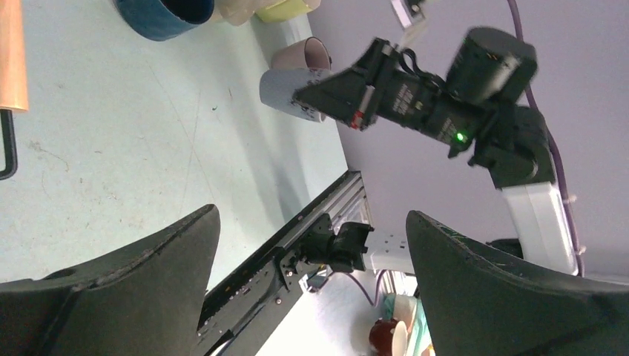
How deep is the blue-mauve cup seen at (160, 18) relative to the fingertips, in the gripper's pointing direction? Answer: 311 millimeters
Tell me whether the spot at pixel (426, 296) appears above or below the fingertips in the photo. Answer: below
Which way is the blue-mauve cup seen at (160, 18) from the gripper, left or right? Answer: left
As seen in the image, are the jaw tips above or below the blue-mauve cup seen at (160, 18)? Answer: below
